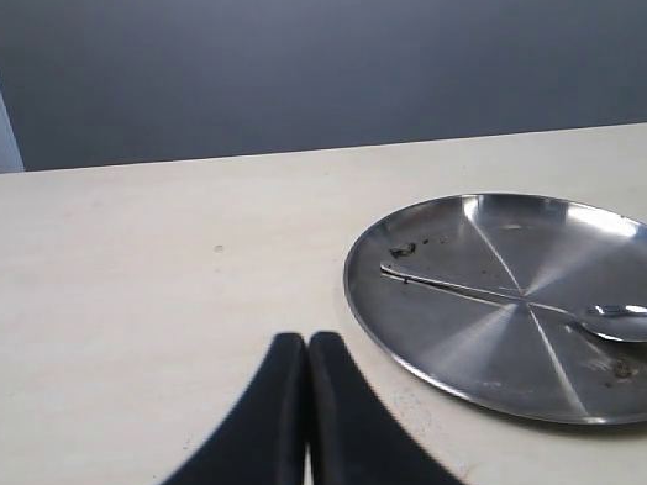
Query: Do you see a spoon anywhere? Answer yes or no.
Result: Yes
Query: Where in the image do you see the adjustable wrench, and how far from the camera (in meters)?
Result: This image doesn't seem to have an adjustable wrench in it.
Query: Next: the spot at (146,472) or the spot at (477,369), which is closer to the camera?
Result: The spot at (146,472)
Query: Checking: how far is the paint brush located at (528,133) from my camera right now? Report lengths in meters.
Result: No paint brush in view, so I can't say.
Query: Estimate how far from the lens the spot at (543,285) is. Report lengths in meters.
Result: ~0.460 metres
